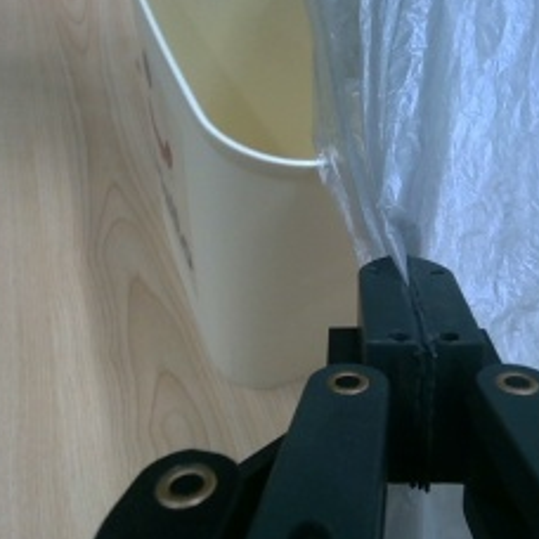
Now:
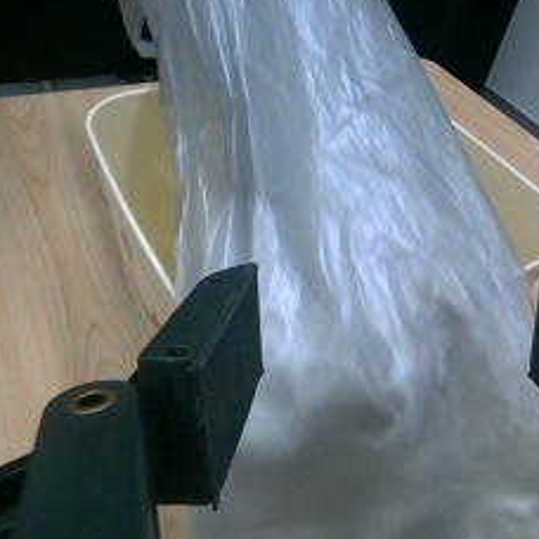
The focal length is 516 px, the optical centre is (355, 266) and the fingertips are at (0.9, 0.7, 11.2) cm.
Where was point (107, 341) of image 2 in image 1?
[124, 200]
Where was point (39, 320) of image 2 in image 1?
[61, 172]
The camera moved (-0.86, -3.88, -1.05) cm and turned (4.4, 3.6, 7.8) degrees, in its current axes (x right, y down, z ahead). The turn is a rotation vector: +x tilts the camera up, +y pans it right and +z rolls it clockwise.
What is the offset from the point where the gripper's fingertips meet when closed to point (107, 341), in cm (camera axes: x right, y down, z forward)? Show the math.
In image 1: (124, 200)
Lens distortion: small
Without the rotation = (124, 200) rotated by (-4.4, -3.6, -7.8) degrees = (81, 273)
Shift in y = 273 - 341 = -68 px
Pixels from centre = 273 - 266 = 7 px
Depth = (focal length × move down - pixels from centre × move ahead) / shift = (516 × (-3.88) - 7 × (-1.05)) / (-68) = (-2002.08 - (-7.35)) / (-68) = -1994.73 / (-68) = 29.3 cm
Right of the camera = (x - centre x) × depth / focal length = (107 - 355) × 29.3 / 516 = -14.1 cm
Down from the camera = (y - centre y) × depth / focal length = (341 - 266) × 29.3 / 516 = 4.3 cm
Offset = (right, down, depth) - fingertips = (-14.1, 4.3, 29.3) - (0.9, 0.7, 11.2) = (-15.0, 3.6, 18.1) cm
Is that point where the fingertips would close? no
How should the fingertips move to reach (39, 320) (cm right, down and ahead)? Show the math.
In image 1: (61, 172)
Lens distortion: small
Without the rotation = (61, 172) rotated by (-4.4, -3.6, -7.8) degrees = (11, 254)
Shift in y = 254 - 320 = -66 px
Pixels from centre = 254 - 266 = -12 px
Depth = (focal length × move down - pixels from centre × move ahead) / shift = (516 × (-3.88) - (-12) × (-1.05)) / (-66) = (-2002.08 - 12.6) / (-66) = -2014.68 / (-66) = 30.5 cm
Right of the camera ≈ -18.9 cm
Down from the camera ≈ 3.2 cm
Offset = (right, down, depth) - fingertips = (-18.9, 3.2, 30.5) - (0.9, 0.7, 11.2) = (-19.8, 2.5, 19.3) cm
Is that point where the fingertips would close? no
